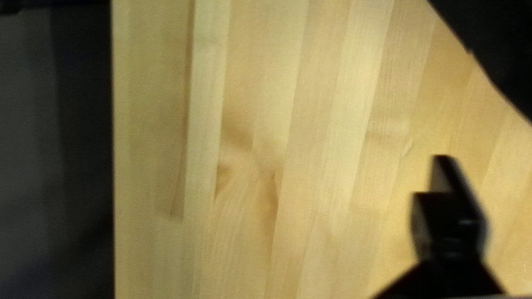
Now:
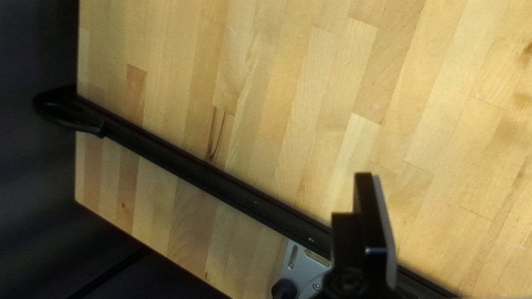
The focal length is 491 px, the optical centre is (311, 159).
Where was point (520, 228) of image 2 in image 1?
out of view
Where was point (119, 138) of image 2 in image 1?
out of view
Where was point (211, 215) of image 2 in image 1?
out of view
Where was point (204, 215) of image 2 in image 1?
out of view
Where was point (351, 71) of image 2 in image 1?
out of view
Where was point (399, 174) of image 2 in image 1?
out of view
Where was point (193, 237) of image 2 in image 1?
out of view
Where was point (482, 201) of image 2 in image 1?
out of view
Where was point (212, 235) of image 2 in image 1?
out of view
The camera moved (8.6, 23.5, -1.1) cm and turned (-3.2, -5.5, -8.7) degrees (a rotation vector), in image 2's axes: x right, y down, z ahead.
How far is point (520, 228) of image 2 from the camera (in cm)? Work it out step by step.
Match in image 1: out of view, so can't triangulate
Estimated depth: about 38.7 cm
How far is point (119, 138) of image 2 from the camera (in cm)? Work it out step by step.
Match in image 1: out of view, so can't triangulate
Estimated depth: about 54.1 cm
